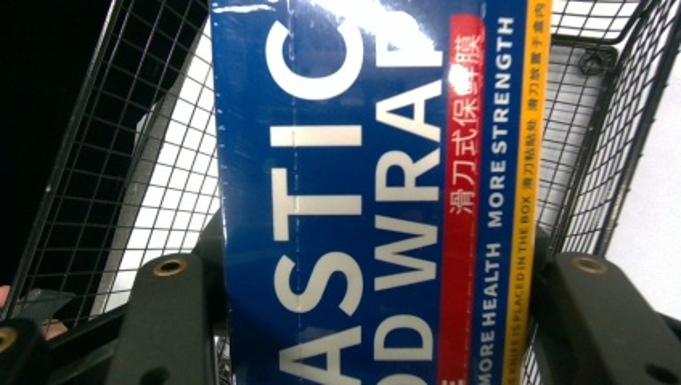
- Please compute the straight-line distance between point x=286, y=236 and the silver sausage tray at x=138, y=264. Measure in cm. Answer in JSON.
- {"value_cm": null}
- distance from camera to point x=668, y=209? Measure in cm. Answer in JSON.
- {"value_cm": 19.4}
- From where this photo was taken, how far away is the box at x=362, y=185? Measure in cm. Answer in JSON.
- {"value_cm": 6.3}
